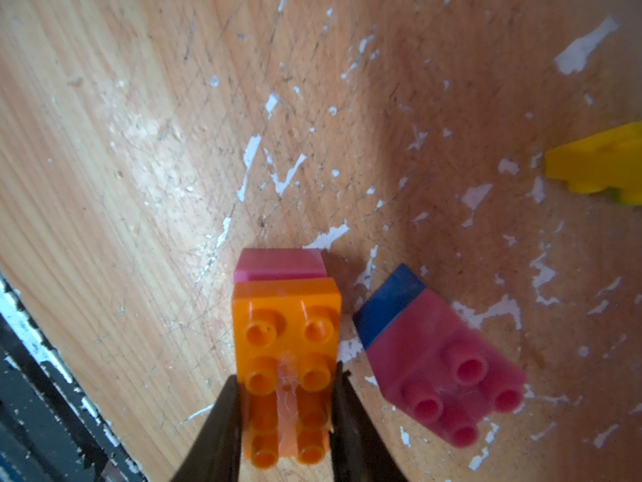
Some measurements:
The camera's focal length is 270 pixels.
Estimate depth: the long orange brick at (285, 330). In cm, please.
The camera is 8.0 centimetres from the long orange brick at (285, 330).

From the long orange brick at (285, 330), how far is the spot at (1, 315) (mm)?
approx 128 millimetres

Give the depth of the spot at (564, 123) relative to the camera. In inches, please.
The spot at (564, 123) sits about 4.2 inches away.

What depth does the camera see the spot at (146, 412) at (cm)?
Close to 12.2 centimetres.

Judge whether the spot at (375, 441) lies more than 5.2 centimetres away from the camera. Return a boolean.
true

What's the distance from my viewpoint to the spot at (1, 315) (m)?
The camera is 0.100 metres from the spot at (1, 315).

